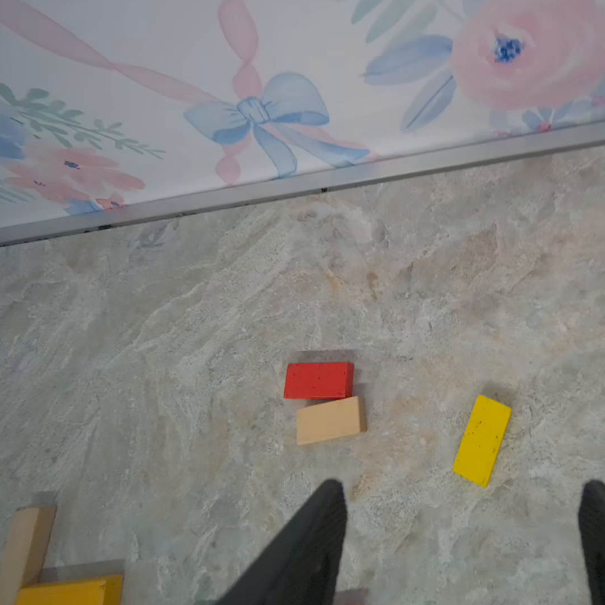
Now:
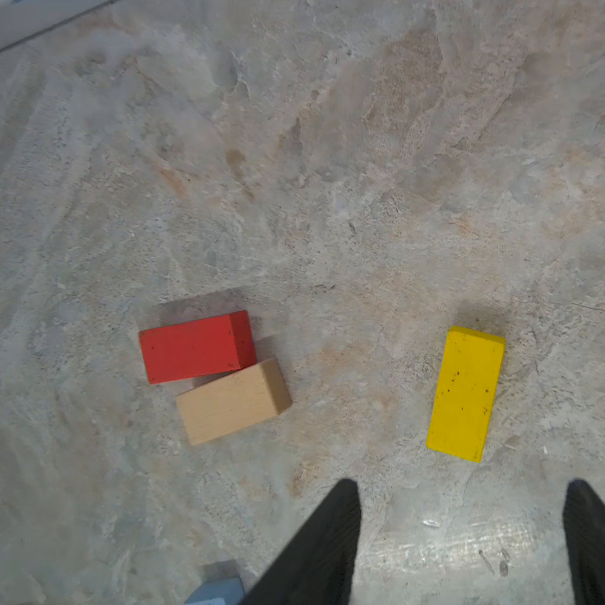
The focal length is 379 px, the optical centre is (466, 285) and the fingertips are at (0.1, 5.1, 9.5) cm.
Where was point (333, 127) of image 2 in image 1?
[431, 270]
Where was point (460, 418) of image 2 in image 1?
[477, 453]
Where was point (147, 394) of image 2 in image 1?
[272, 408]
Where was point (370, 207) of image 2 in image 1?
[443, 316]
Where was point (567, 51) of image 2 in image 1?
[564, 255]
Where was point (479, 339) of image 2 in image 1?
[496, 402]
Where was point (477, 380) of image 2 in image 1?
[491, 428]
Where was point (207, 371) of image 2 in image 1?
[322, 395]
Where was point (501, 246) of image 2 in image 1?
[516, 351]
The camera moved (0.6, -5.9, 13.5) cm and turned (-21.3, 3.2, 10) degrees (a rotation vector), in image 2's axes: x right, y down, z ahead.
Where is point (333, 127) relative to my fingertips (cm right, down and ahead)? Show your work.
In image 1: (431, 270)
Lens distortion: small
With the camera's turn undone = (431, 270) rotated by (21.3, -3.2, -10) degrees = (390, 129)
Disparity in x = 390 − 333 = 57 px
Pixels from centre = 390 − 466 = -76 px
Depth = (focal length × move right − pixels from centre × move ahead) ÷ disparity = (379 × 0.6 − (-76) × 13.5) ÷ 57 = (227.4 − (-1026)) ÷ 57 = 1253.4 ÷ 57 = 22.0 cm
Right of the camera ≈ -7.7 cm
Down from the camera ≈ -8.6 cm
Offset = (right, down, depth) − fingertips = (-7.7, -8.6, 22.0) − (0.1, 5.1, 9.5) = (-7.8, -13.7, 12.5) cm
If I closed now, would that point be between the fingertips? no
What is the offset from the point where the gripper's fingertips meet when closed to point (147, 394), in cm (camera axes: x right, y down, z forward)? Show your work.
In image 1: (272, 408)
Lens distortion: small
With the camera's turn undone = (272, 408) rotated by (21.3, -3.2, -10) degrees = (270, 297)
Disparity in x = 270 − 147 = 123 px
Pixels from centre = 270 − 466 = -196 px
Depth = (focal length × move right − pixels from centre × move ahead) ÷ disparity = (379 × 0.6 − (-196) × 13.5) ÷ 123 = (227.4 − (-2646)) ÷ 123 = 2873.4 ÷ 123 = 23.4 cm
Right of the camera ≈ -19.6 cm
Down from the camera ≈ 6.3 cm
Offset = (right, down, depth) − fingertips = (-19.6, 6.3, 23.4) − (0.1, 5.1, 9.5) = (-19.7, 1.2, 13.9) cm
If I closed now, would that point be between the fingertips? no
